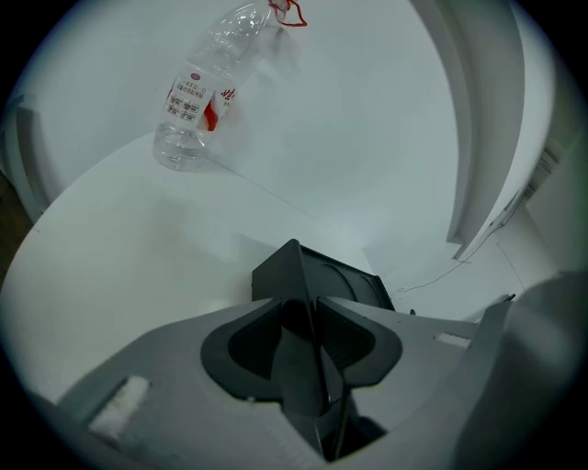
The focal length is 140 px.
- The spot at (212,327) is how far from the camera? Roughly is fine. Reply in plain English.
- The spot at (212,327) lies at roughly 0.05 m from the camera.
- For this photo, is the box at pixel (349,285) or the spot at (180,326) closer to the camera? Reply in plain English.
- When the box at pixel (349,285) and the spot at (180,326) are compared by distance to the camera, the closer is the spot at (180,326).
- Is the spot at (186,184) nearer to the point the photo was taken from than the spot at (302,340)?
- nope
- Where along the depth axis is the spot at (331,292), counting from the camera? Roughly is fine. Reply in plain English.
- The depth of the spot at (331,292) is 0.13 m.
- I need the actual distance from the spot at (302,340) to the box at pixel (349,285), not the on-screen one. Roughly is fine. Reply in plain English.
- In the real scene, the spot at (302,340) and the box at pixel (349,285) are separated by 0.09 m, point to point.
